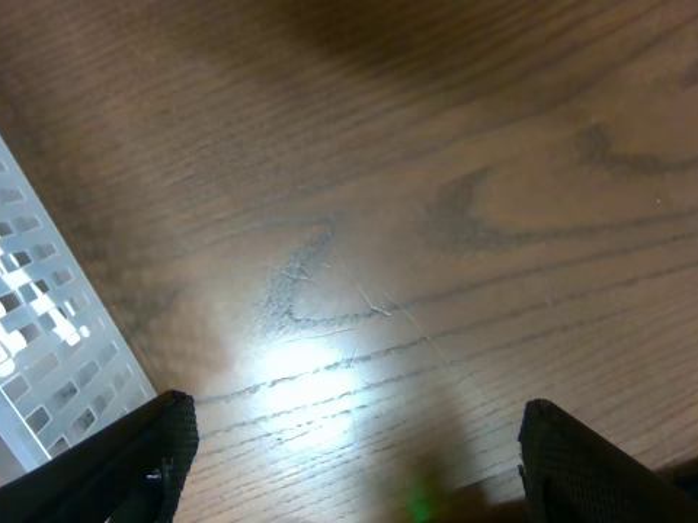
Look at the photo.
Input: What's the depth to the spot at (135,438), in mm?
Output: I'd estimate 73mm.
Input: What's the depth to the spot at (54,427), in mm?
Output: I'd estimate 168mm.
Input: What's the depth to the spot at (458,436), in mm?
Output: I'd estimate 256mm.
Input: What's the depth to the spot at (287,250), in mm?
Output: I'd estimate 231mm.
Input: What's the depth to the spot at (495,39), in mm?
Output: I'd estimate 208mm.
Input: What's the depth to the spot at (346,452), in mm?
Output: I'd estimate 258mm.
